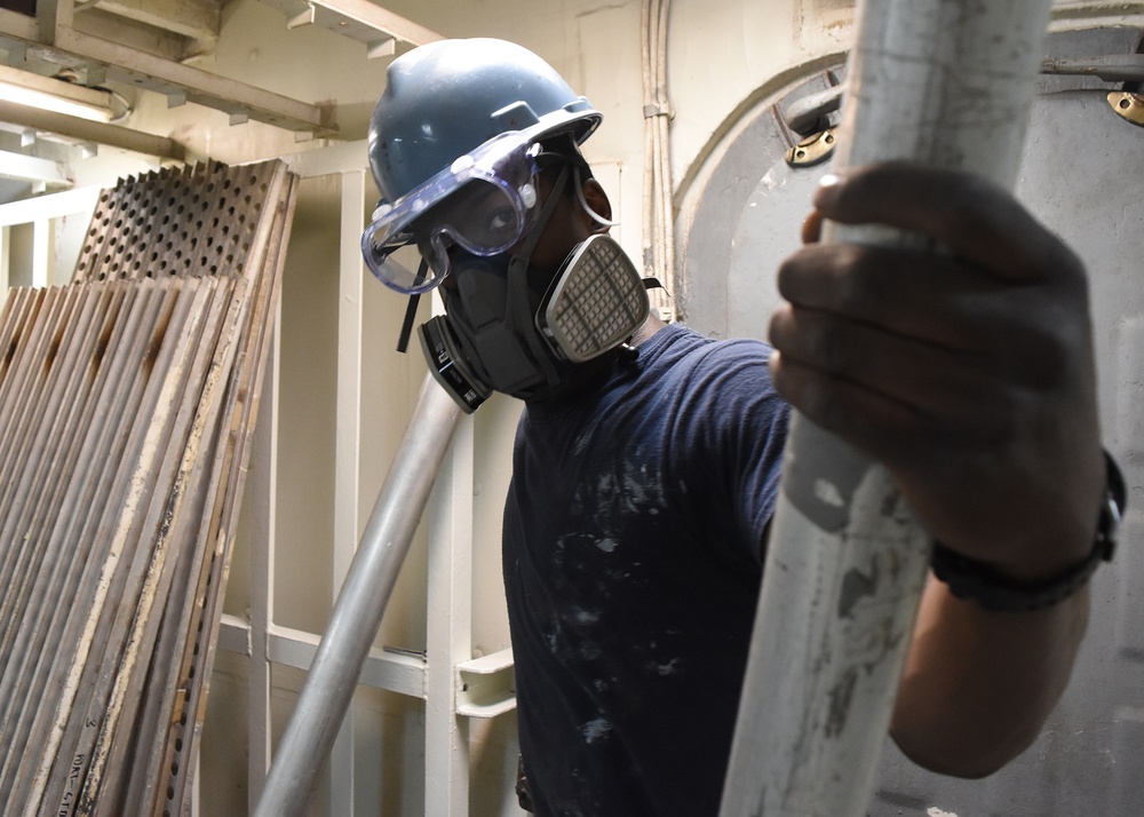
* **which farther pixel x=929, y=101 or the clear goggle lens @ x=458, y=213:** The clear goggle lens @ x=458, y=213
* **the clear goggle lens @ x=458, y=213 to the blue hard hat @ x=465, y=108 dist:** 10.0 cm
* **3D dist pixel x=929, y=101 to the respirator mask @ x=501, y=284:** 60.5 cm
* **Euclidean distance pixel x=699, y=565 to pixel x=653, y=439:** 10.4 cm
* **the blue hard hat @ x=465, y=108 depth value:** 114.5 cm
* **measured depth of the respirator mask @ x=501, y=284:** 112.3 cm
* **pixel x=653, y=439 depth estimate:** 97.7 cm
